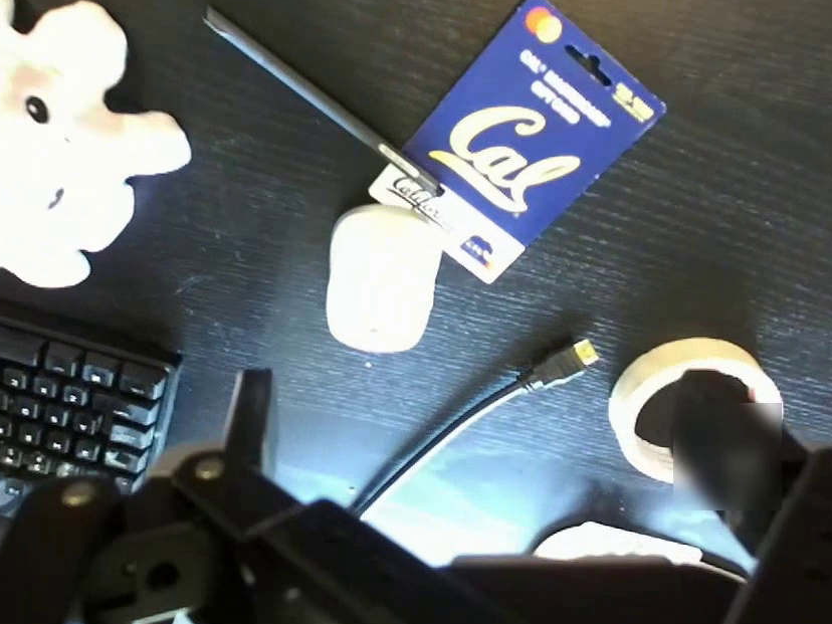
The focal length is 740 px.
Q1. Give your best guess for how wide the blue Cal card is. Use a full sentence.
A1. The breadth of the blue Cal card is about 12.1 cm.

Q2. What's the minimum gripper opening that fits around the white mouse @ (389, 246)? Use a full sentence.
A2. The breadth of the white mouse @ (389, 246) is about 6.0 cm.

Q3. The white mouse @ (389, 246): how long? Use a full sentence.
A3. The object referred to as the white mouse @ (389, 246) is roughly 8.9 cm long.

